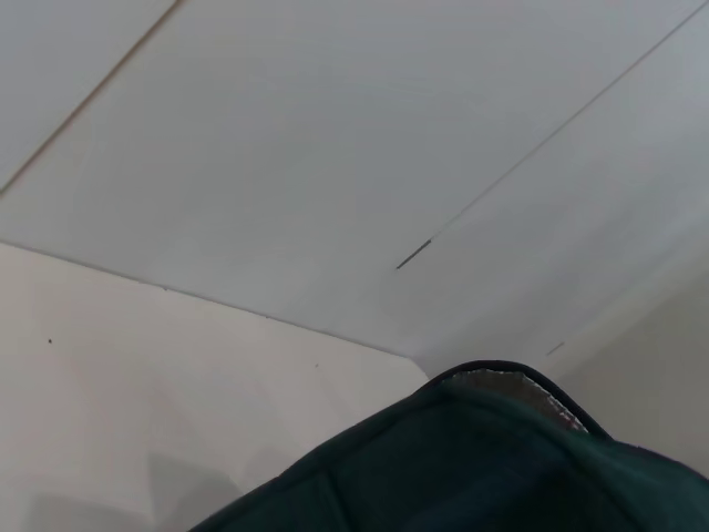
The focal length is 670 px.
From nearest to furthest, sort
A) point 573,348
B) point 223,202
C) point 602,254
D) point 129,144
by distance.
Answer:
point 129,144, point 223,202, point 602,254, point 573,348

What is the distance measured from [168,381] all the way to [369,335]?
36.6 centimetres

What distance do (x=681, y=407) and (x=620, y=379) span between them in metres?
0.140

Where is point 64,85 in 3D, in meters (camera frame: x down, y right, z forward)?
(-0.086, -0.132, 0.319)

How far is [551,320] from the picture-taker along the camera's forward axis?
1.136 metres

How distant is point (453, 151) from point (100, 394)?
0.329 metres

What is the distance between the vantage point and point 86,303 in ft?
1.326

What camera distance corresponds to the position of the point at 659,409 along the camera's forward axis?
1.576 m

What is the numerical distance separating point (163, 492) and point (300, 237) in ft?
0.768

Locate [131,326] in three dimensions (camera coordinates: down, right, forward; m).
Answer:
(0.036, -0.135, 0.425)

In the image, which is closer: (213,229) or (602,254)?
(213,229)

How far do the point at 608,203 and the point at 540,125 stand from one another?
0.290 m

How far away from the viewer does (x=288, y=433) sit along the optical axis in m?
0.497

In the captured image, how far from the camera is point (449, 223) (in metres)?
0.642

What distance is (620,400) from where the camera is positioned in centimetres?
160.7

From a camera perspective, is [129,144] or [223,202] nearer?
[129,144]

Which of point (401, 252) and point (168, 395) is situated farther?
point (401, 252)

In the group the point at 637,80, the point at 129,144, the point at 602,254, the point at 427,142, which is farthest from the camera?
the point at 602,254

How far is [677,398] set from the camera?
5.138 ft

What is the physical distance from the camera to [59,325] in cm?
37.1

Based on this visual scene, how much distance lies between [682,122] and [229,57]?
0.595 meters

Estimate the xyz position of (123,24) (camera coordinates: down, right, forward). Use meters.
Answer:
(-0.112, -0.102, 0.311)

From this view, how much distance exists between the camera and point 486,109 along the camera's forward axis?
0.524m
